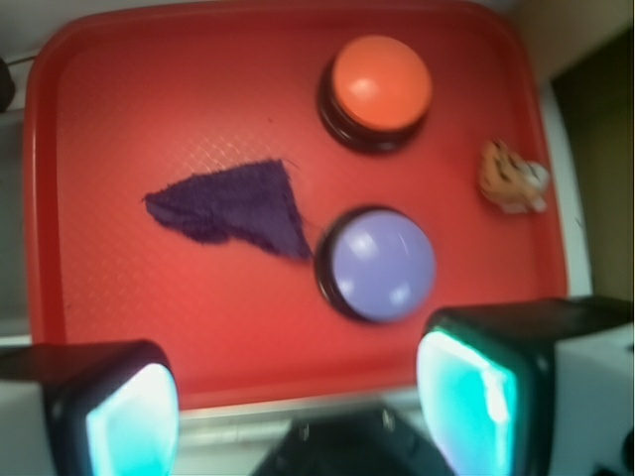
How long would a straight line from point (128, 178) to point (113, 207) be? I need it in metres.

0.024

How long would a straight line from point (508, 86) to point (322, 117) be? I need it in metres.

0.172

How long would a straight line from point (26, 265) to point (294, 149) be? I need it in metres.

0.214

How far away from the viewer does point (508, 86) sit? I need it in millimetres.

274

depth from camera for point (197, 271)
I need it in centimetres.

24.0

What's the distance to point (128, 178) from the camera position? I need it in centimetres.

24.0

